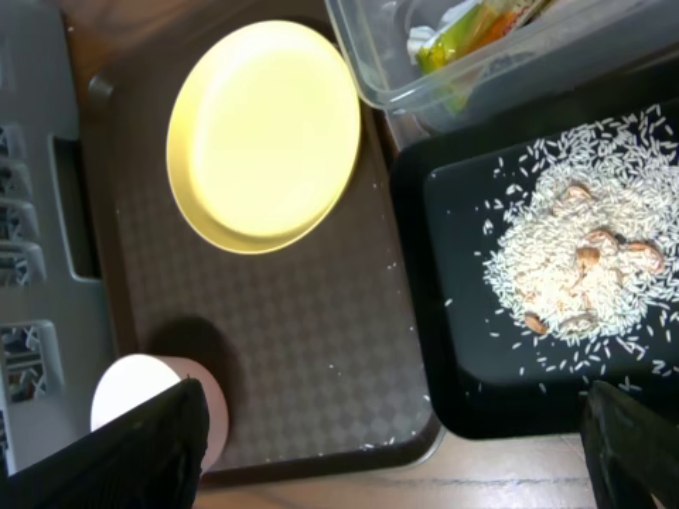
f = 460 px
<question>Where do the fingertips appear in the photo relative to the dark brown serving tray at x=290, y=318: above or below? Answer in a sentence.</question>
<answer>In the photo, the fingertips are below the dark brown serving tray at x=290, y=318.</answer>
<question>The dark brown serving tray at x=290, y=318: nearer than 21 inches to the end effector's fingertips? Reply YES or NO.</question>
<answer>YES</answer>
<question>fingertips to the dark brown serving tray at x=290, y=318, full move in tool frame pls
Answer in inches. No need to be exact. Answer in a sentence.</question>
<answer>It's 3 inches to the left, 5 inches down and 9 inches forward.</answer>
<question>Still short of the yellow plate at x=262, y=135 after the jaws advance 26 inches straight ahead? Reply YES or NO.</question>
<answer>NO</answer>
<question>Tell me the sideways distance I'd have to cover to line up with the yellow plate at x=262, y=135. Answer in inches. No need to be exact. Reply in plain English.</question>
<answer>Roughly 4 inches to the left for the yellow plate at x=262, y=135.</answer>
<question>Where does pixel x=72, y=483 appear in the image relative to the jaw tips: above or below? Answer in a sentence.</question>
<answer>Pixel x=72, y=483 appears below the jaw tips in the image.</answer>
